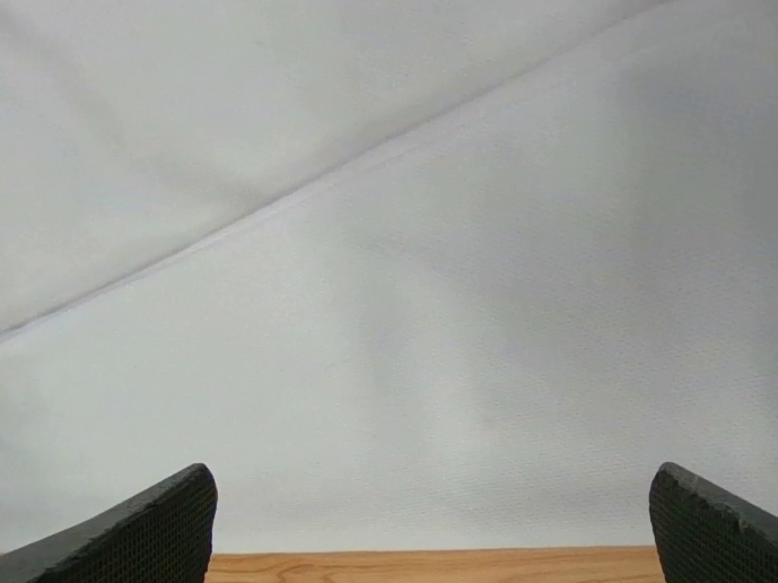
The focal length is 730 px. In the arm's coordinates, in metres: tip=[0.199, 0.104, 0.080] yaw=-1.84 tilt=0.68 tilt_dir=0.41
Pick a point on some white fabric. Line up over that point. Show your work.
White fabric: at (587, 284)
Where the gripper would land: (549, 363)
Gap right in the picture ≈ 0.010 m
Gap up in the picture ≈ 0.024 m
Picture right, in the arm's axes = (cos(yaw), sin(yaw)) = (cos(-1.84), sin(-1.84)) = (-0.266, -0.964)
Picture up, in the arm's axes = (-sin(yaw), cos(yaw)) = (0.964, -0.266)
Move = gap right × picture right + gap up × picture up = 0.010 × (-0.266, -0.964) + 0.024 × (0.964, -0.266) = (0.020, -0.016) m
Target = tip + move = (0.199, 0.104) + (0.020, -0.016) = (0.219, 0.088) m
Length of the move = √(0.020² + (-0.016)²) = 0.026 m
Lined up before moving (within 0.02 m)? 0.026 ≥ 0.02, so no
